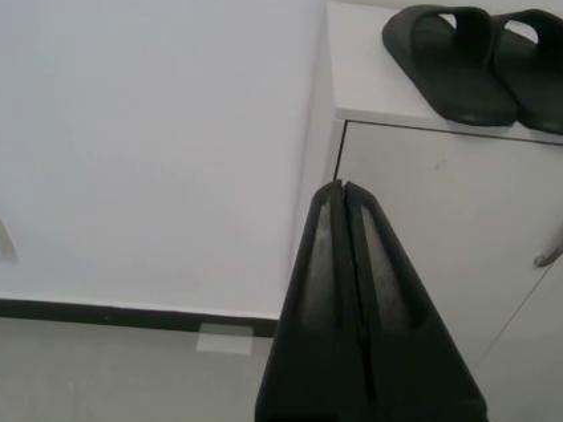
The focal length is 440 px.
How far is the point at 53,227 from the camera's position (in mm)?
814

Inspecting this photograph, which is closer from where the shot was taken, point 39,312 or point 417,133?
point 417,133

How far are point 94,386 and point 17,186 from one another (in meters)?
0.435

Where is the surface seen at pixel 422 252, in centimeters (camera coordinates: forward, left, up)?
(41.9, -13.9, -4.1)

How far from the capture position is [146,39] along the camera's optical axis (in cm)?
58.2

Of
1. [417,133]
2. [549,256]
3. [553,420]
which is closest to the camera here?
[417,133]

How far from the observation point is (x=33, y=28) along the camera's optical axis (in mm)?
579

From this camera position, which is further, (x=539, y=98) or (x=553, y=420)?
(x=553, y=420)

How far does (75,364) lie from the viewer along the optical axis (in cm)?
93.1

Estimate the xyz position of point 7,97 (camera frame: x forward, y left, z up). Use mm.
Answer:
(645, 394, 164)

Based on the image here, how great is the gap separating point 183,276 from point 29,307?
35.7 cm

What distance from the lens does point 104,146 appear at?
694mm

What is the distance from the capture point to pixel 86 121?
665 millimetres

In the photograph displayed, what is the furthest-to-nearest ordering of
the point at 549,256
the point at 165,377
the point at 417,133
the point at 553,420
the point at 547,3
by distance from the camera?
the point at 165,377 > the point at 553,420 > the point at 547,3 > the point at 549,256 > the point at 417,133

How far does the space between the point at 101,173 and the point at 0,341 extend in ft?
1.671

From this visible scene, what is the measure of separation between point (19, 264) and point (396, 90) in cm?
84.0

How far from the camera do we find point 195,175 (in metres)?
0.722

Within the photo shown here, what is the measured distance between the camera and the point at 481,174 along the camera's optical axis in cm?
35.5

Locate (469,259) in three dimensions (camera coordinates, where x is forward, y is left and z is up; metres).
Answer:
(0.427, -0.191, -0.049)

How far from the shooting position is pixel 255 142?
674 millimetres

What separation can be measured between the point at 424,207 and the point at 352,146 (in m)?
0.096

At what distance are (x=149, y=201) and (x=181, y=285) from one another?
231 mm

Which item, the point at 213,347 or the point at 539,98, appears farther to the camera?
the point at 213,347
